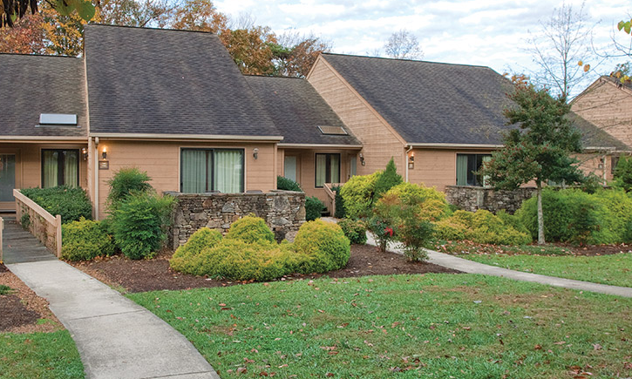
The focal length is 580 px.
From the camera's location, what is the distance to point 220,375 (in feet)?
17.6

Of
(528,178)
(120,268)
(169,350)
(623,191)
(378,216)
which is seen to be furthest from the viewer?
(623,191)

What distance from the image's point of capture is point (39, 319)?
24.8 ft

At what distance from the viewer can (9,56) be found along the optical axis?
72.6 ft

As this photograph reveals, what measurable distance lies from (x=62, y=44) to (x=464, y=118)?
70.9 ft

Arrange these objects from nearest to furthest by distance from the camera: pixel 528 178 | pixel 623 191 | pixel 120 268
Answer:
pixel 120 268, pixel 528 178, pixel 623 191

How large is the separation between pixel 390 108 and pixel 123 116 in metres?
11.1

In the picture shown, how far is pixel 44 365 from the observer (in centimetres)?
554

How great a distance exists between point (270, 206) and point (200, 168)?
3435mm

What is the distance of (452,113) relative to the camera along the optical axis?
24.7m

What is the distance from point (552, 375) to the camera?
17.7 ft

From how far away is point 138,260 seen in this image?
12960mm

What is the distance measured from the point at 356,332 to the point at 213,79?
14532 mm

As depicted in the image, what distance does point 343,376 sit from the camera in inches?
210

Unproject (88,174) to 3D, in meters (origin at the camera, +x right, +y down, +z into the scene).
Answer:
(-6.91, -0.45, 17.23)

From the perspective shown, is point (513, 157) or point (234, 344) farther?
point (513, 157)

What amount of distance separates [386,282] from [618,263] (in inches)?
287

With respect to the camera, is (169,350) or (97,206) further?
(97,206)

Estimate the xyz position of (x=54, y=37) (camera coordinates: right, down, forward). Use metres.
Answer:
(-13.95, -8.14, 30.48)

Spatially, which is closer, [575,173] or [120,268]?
[120,268]

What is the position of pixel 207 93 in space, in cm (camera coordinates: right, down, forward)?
(-353, -312, 1882)

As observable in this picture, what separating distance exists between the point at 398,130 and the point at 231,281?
12856mm

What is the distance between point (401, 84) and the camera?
26.2 meters
